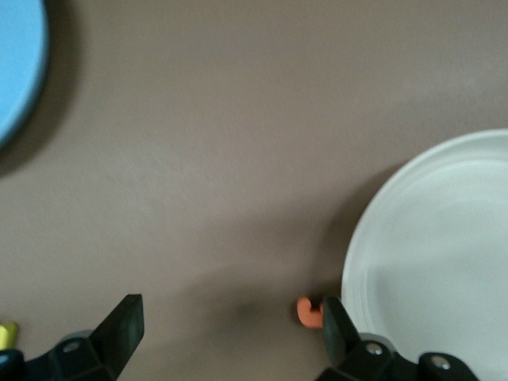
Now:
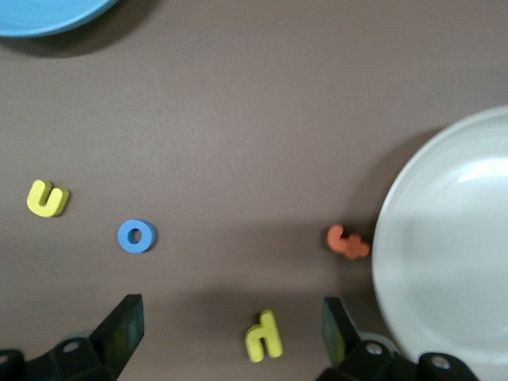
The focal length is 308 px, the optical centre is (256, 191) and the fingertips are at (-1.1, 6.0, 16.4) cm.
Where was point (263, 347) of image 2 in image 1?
out of view
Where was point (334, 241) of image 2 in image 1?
[305, 315]
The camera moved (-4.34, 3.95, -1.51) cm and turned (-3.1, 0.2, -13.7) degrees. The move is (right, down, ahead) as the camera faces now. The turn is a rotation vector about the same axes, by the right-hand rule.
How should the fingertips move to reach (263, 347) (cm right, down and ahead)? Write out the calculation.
Same point in image 1: out of view, so can't triangulate
Depth ≈ 23.1 cm
Right of the camera = (x − centre x) × depth / focal length = (263 − 256) × 23.1 / 308 = 0.5 cm
Down from the camera = (y − centre y) × depth / focal length = (347 − 191) × 23.1 / 308 = 11.7 cm
Offset = (right, down, depth) − fingertips = (0.5, 11.7, 23.1) − (-1.1, 6.0, 16.4) = (1.6, 5.7, 6.7) cm
Between the fingers? no
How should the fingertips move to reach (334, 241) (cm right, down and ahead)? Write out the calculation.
Same point in image 1: (305, 315)
Lens distortion: small
Without the rotation = (305, 315) rotated by (3.1, -0.2, 13.7) degrees = (275, 304)
Disparity in y = 304 − 241 = 63 px
Pixels from centre = 304 − 191 = 113 px
Depth = (focal length × move down − pixels from centre × move ahead) / disparity = (308 × 3.95 − 113 × (-1.51)) / 63 = (1216.6 − (-170.63)) / 63 = 1387.23 / 63 = 22.0 cm
Right of the camera = (x − centre x) × depth / focal length = (334 − 256) × 22.0 / 308 = 5.6 cm
Down from the camera = (y − centre y) × depth / focal length = (241 − 191) × 22.0 / 308 = 3.6 cm
Offset = (right, down, depth) − fingertips = (5.6, 3.6, 22.0) − (-1.1, 6.0, 16.4) = (6.7, -2.4, 5.6) cm
Between the fingers? no
